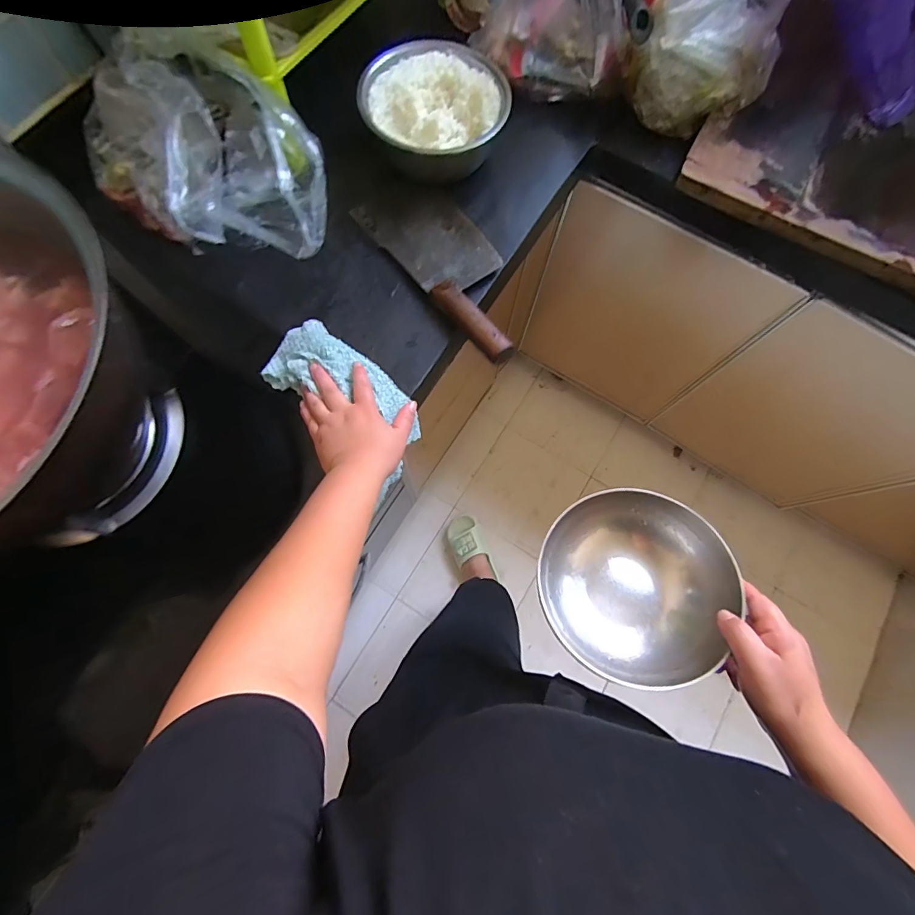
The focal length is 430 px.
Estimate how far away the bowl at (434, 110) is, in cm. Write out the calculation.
Opposite edges: (356, 104), (512, 104)
Physical size ≈ 20.5 cm
Size in pixels = 512 - 356 = 156 px
Depth = focal length * physical size / size in pixels = 430 * 20.5 / 156 = 56.5 cm
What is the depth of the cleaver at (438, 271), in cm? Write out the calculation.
Opposite edges: (363, 202), (510, 355)
Physical size ≈ 26.7 cm
Size in pixels = sqrt((510 - 363)^2 + (355 - 202)^2) = 212 px
Depth = focal length * physical size / size in pixels = 430 * 26.7 / 212 = 54.2 cm
